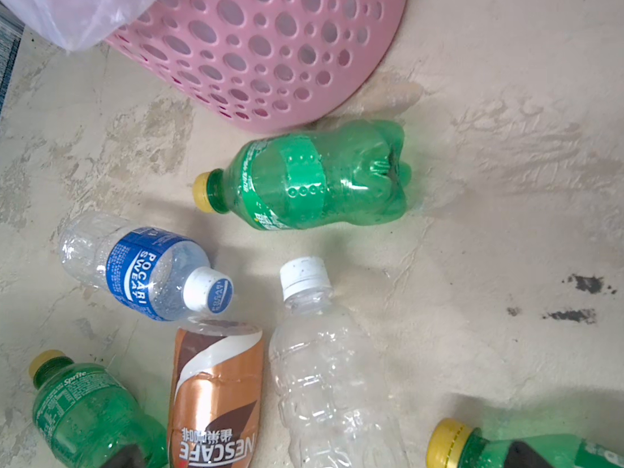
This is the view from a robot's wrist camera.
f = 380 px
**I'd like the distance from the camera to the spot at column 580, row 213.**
20.8 centimetres

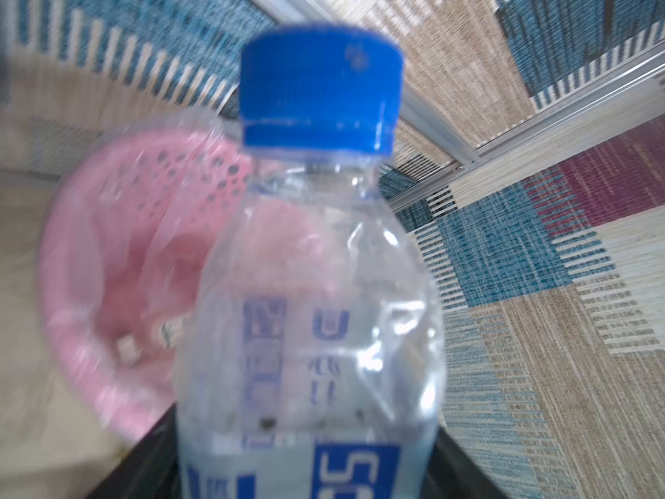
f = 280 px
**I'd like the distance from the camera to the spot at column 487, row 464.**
67.1 centimetres

